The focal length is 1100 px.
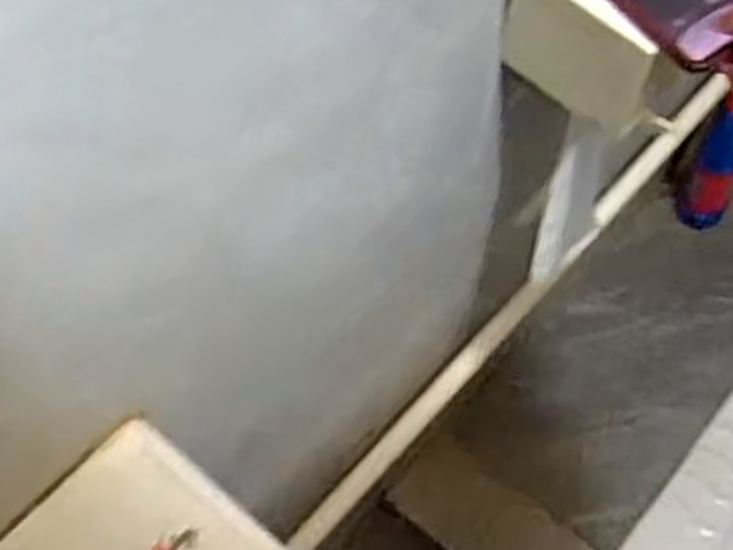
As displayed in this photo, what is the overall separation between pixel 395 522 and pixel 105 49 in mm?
1028

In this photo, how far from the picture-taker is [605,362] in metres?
1.561

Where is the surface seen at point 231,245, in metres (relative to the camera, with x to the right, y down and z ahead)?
(-0.091, -0.021, 0.760)

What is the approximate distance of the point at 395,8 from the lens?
2.253 ft

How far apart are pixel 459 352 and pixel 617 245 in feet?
1.637

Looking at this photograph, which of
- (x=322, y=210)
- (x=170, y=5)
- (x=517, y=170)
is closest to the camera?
(x=170, y=5)

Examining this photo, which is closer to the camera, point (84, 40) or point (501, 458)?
point (84, 40)

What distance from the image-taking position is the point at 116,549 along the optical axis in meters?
0.703

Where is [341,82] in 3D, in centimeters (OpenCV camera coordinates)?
(-1.6, -12.3, 70.0)

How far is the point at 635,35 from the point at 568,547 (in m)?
0.862

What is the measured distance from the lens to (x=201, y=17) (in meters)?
0.549

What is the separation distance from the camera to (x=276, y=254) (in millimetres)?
822

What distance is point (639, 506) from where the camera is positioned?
144.7 cm

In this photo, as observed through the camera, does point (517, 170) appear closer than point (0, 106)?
No

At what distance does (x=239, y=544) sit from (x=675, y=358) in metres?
1.017

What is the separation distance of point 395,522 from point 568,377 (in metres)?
0.318

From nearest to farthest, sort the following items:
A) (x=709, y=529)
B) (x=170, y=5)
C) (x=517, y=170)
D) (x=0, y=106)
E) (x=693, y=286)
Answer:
1. (x=0, y=106)
2. (x=170, y=5)
3. (x=517, y=170)
4. (x=709, y=529)
5. (x=693, y=286)

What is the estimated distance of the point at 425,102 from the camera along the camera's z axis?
822mm

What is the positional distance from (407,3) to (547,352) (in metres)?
0.932

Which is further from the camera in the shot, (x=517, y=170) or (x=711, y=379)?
(x=711, y=379)

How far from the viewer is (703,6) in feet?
2.453

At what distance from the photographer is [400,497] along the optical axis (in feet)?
4.726

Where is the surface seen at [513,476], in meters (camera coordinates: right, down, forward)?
(0.193, 0.262, 1.462)
